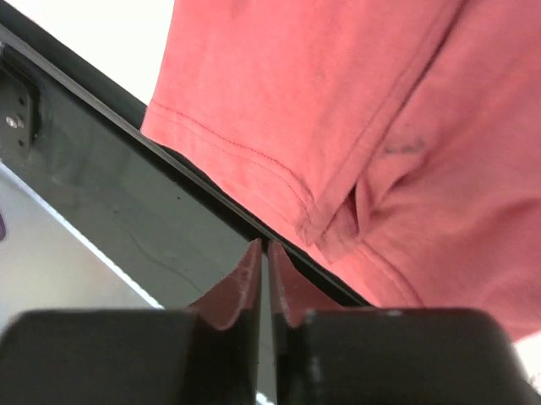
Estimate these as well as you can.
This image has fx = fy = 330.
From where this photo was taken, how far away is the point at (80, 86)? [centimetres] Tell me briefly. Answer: I'd estimate 24.0 cm.
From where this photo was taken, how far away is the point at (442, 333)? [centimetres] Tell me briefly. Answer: I'd estimate 3.2 cm.
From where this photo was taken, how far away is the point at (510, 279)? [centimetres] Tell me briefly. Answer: I'd estimate 13.3 cm.
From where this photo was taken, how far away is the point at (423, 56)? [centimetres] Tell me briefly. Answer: I'd estimate 12.5 cm.
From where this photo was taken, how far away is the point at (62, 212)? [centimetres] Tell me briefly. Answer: I'd estimate 30.3 cm.
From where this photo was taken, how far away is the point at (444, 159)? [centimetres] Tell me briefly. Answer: I'd estimate 13.2 cm.
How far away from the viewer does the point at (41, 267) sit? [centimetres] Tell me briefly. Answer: Roughly 37.6 cm from the viewpoint.
